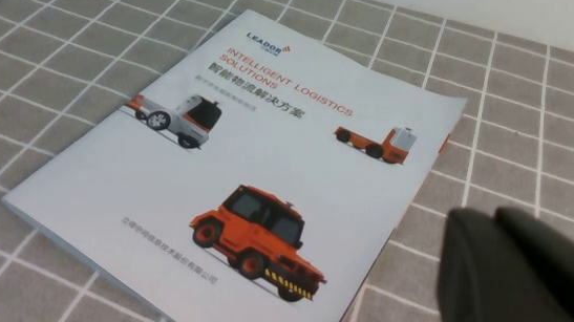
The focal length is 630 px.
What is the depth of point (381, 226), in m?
0.430
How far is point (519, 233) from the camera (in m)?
0.103
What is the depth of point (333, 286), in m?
0.387
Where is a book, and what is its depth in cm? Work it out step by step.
Location: (243, 191)
Edge pixels: (129, 98), (381, 248)
Apparent size = √((381 - 129)² + (248 - 98)²) = 293 px
Actual size ≈ 22.0 cm
Distance = focal length × actual size / apparent size = 630 × 22.0 / 293 = 47.3 cm
